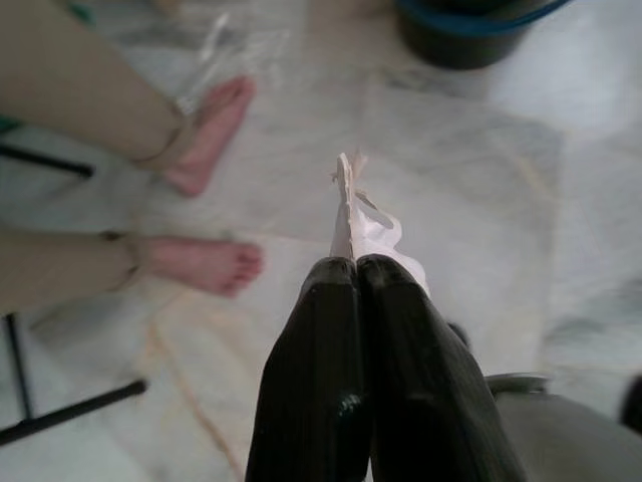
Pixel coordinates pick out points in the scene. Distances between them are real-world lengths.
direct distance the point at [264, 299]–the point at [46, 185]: 56 centimeters
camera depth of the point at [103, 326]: 76 centimeters
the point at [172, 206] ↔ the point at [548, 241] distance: 65 centimeters
